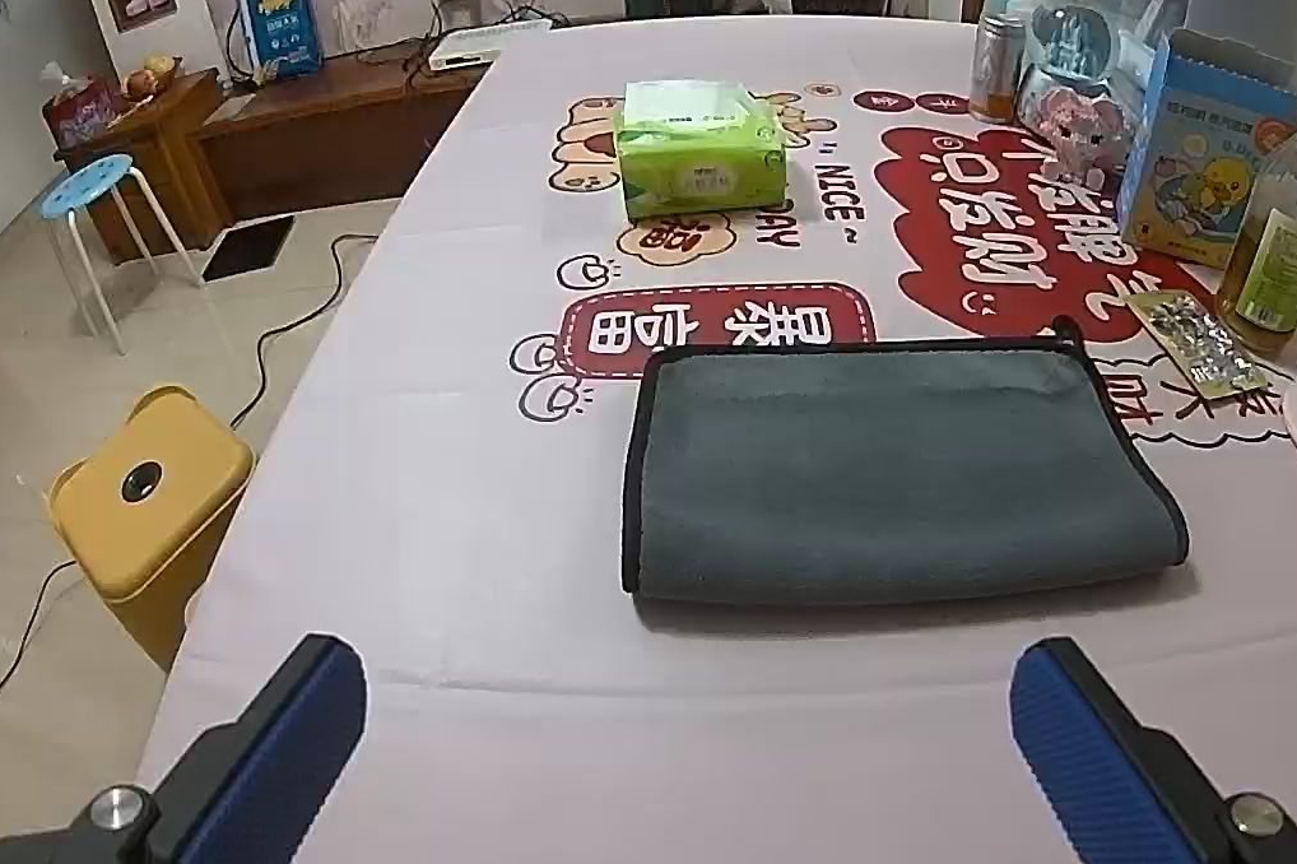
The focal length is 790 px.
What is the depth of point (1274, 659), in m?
0.32
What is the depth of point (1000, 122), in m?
0.74
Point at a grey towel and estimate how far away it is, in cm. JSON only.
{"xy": [889, 467], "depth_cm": 42.3}
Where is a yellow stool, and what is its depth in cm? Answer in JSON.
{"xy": [150, 486], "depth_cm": 87.3}
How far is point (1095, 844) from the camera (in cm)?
7.9
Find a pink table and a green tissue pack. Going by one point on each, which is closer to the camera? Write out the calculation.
Pink table: at (686, 836), depth ≈ 30.5 cm
Green tissue pack: at (701, 167), depth ≈ 60.0 cm
Compare the depths: 30.5 < 60.0
Answer: pink table
